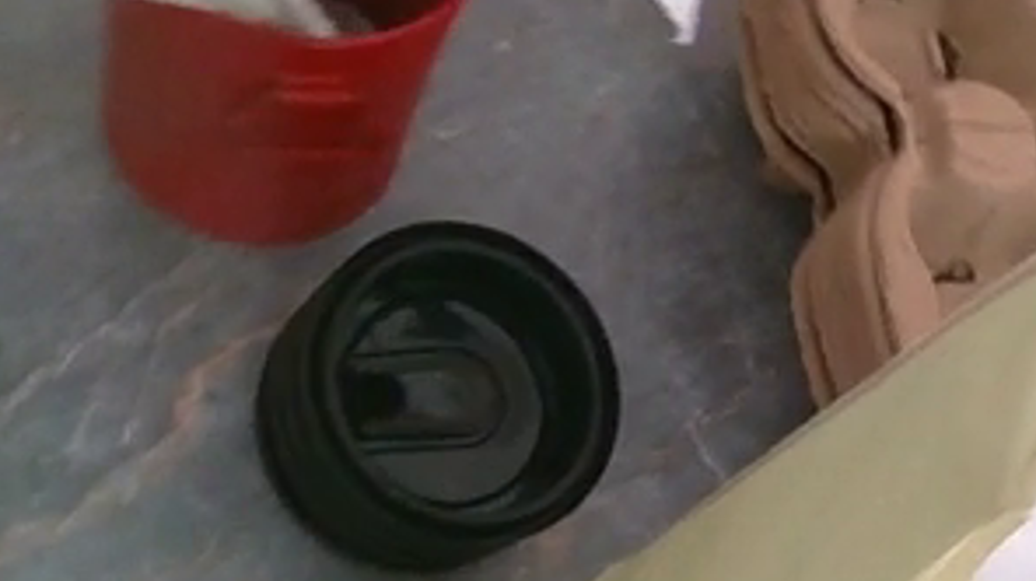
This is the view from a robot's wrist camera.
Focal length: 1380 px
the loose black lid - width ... 97mm.
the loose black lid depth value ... 379mm.
